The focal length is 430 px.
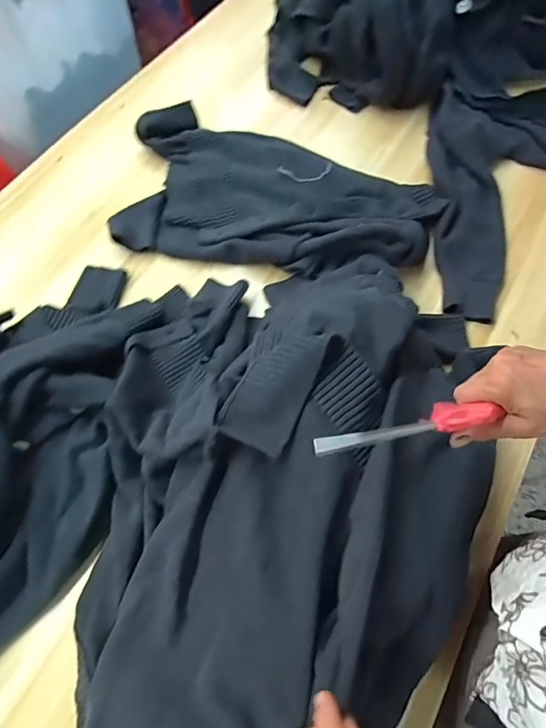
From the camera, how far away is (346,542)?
414mm

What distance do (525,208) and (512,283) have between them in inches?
6.00

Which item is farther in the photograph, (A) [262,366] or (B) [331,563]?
(A) [262,366]

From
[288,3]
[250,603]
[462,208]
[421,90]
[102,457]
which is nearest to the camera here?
[250,603]

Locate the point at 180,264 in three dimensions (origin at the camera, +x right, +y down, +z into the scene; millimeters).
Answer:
(-156, -167, 718)

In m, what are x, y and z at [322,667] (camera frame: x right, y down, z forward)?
(0.042, 0.257, 0.362)

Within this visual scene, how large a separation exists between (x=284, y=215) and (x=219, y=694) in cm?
61.4

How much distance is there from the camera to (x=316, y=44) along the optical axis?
0.866 metres

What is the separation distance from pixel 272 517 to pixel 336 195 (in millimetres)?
546

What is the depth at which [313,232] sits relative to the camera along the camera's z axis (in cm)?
68.8

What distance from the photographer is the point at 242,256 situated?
27.51 inches

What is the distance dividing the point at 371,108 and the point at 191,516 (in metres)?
0.833

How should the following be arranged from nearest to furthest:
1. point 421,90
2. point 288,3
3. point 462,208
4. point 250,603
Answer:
point 250,603 < point 462,208 < point 421,90 < point 288,3

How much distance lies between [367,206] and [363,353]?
1.219 ft

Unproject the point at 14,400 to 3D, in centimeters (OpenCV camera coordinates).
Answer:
(-30.6, 4.4, 50.7)

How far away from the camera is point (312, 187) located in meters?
0.736

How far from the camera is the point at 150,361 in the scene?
593 millimetres

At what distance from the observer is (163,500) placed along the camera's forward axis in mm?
506

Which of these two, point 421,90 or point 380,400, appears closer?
point 380,400

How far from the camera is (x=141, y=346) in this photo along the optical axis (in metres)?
0.591

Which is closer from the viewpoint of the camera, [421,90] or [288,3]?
[421,90]

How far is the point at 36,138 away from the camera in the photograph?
4.226 feet

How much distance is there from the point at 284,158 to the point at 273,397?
20.53 inches
